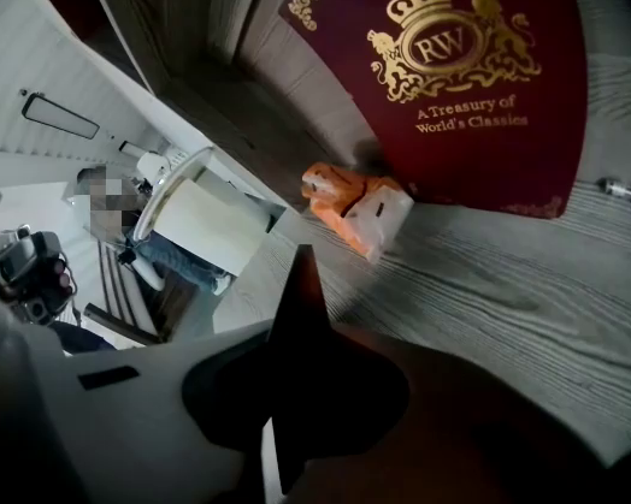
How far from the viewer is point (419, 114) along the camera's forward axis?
10.0 centimetres

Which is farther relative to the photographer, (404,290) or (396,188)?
(396,188)

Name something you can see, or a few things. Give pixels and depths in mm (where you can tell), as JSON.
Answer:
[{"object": "red book", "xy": [464, 63]}, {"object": "orange packet", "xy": [354, 203], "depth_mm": 180}]

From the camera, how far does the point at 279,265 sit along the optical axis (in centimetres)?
32.2

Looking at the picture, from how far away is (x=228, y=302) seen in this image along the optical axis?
387mm

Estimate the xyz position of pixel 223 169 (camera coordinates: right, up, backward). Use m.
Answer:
(-0.907, 0.809, -1.544)

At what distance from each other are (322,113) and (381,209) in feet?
0.63

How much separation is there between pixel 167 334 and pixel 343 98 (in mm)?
3641

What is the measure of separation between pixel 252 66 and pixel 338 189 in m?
0.26

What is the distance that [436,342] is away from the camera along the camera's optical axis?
12.3 centimetres

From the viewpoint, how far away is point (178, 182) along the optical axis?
0.62m

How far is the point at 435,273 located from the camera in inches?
5.88

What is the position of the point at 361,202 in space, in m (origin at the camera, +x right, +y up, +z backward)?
(0.048, 0.050, -0.180)

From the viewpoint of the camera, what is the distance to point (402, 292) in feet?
0.53

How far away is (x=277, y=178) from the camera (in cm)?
31.4

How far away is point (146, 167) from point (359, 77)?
1510 millimetres

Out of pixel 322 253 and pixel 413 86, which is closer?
pixel 413 86

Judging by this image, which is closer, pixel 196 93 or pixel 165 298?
pixel 196 93
